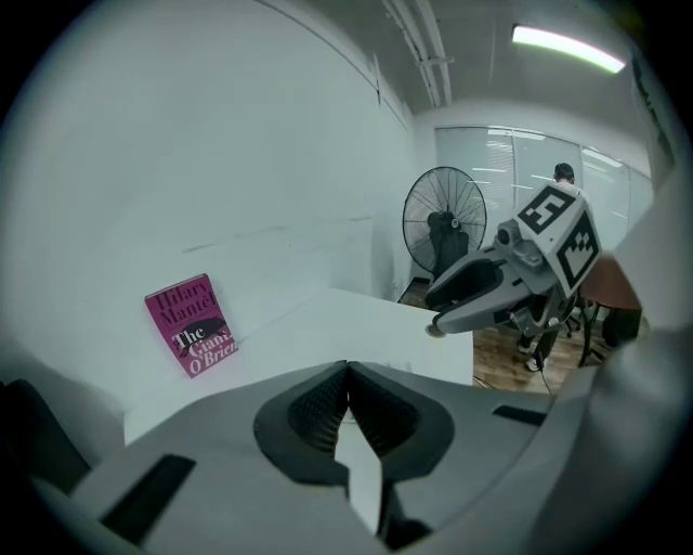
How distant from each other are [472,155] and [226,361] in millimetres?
2985

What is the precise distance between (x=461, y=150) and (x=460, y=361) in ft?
8.624

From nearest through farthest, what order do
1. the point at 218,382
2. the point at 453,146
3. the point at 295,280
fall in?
the point at 218,382
the point at 295,280
the point at 453,146

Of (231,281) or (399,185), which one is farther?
(399,185)

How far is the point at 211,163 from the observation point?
291 millimetres

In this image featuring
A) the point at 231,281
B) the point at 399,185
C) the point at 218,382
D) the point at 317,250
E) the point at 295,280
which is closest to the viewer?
the point at 218,382

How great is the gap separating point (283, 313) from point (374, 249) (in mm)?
778

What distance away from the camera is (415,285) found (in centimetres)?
243.8

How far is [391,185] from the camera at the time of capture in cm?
126.3

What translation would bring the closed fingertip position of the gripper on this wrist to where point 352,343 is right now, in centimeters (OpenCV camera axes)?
(0.9, 13.1, 33.3)

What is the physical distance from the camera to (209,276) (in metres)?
0.349

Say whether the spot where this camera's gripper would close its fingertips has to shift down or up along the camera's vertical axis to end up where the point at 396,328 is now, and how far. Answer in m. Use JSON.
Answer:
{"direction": "down", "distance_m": 0.104}

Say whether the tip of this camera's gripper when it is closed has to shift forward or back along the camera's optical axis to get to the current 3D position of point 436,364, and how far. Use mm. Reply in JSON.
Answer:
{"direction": "forward", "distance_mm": 230}

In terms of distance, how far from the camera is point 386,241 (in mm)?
1295

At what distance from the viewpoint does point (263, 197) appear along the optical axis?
1.438 feet

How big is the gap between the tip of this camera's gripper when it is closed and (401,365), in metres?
0.314

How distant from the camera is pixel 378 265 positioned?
123.2cm

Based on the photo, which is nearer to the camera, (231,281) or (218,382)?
(218,382)

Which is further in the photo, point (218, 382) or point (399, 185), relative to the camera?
point (399, 185)

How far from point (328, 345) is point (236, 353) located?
27.3 cm

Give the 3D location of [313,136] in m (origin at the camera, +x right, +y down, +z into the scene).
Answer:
(-0.134, -0.577, 0.533)

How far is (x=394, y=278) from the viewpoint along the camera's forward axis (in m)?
1.617

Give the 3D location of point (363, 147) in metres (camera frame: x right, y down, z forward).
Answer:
(0.102, -0.792, 0.837)

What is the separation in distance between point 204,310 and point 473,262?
1.784 feet

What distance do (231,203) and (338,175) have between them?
0.523 meters

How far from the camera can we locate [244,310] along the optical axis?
0.443 metres

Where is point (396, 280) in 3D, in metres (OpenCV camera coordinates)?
(0.539, 0.024, 1.705)
